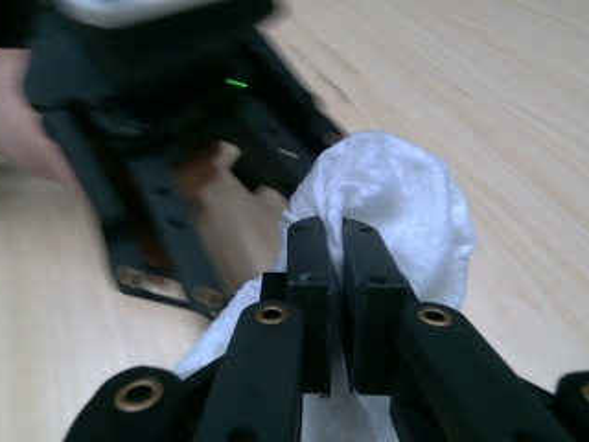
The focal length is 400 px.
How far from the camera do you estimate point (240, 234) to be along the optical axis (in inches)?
8.36

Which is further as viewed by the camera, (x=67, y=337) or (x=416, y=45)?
(x=416, y=45)

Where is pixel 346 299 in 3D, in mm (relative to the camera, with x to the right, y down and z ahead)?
(10, 15, 79)

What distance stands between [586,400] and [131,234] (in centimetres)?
10.6

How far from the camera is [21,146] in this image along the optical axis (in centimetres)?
14.8

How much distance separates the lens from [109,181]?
11.4 centimetres

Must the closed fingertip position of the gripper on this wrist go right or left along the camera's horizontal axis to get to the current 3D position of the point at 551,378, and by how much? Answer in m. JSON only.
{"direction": "right", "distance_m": 0.097}

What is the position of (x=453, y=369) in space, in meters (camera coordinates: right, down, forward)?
(0.021, 0.020, 0.054)

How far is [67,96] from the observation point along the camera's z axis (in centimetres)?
11.0

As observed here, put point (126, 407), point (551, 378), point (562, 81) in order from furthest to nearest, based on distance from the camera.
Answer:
point (562, 81), point (551, 378), point (126, 407)

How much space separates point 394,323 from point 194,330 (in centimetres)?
12.9

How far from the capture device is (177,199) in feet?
0.387

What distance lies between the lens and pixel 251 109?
5.24 inches

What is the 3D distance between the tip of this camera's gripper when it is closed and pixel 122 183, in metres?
0.062

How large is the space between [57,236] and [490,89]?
11.89 inches

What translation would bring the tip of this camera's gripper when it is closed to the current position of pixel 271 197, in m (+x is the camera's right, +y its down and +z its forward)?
(-0.020, -0.020, 0.116)

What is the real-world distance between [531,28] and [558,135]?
153 mm

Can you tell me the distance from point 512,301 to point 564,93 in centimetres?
19.2

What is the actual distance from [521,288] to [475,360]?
0.514 feet

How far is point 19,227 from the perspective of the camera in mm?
218

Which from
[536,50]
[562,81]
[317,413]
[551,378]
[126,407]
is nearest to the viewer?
[126,407]

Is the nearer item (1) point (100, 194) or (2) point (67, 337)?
(1) point (100, 194)

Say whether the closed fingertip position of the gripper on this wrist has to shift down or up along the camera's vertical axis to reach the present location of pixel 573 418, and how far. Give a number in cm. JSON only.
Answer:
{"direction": "down", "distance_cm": 1.9}

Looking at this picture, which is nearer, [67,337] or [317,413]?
[317,413]

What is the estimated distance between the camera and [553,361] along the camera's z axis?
0.548 ft

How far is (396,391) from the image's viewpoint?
7.2 cm

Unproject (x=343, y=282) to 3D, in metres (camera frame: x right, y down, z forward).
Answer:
(0.010, 0.013, 0.083)
